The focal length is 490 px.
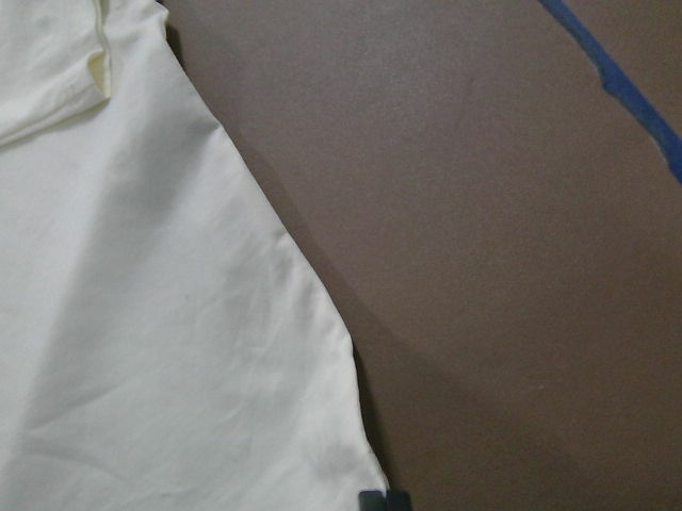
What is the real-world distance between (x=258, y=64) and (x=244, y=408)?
0.16 meters

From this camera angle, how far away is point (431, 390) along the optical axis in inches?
7.53

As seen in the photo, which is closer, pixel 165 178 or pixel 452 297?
pixel 452 297

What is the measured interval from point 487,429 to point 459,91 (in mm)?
138

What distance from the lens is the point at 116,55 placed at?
9.92 inches

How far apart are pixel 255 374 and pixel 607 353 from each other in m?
0.14

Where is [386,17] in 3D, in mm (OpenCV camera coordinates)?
(20, -108, 226)

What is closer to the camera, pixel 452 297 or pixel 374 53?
pixel 452 297

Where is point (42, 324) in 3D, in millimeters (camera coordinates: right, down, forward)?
(-146, 34, 239)

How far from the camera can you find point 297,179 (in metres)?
0.22

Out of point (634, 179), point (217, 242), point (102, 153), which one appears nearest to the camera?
point (634, 179)

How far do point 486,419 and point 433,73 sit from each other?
0.14m

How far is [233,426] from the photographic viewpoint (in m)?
0.21

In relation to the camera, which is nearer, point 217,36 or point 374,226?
point 374,226

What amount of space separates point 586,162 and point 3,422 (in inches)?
11.28

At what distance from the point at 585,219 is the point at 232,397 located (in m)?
0.16

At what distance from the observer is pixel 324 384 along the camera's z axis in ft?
0.65

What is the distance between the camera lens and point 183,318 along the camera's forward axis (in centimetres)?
22.0

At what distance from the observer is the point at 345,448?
0.615 ft

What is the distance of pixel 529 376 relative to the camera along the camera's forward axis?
0.18 metres

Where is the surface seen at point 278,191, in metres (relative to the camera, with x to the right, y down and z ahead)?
(-0.029, -0.029, 0.224)

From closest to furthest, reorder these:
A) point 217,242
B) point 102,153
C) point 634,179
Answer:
point 634,179
point 217,242
point 102,153

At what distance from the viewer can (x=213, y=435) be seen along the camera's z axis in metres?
0.21
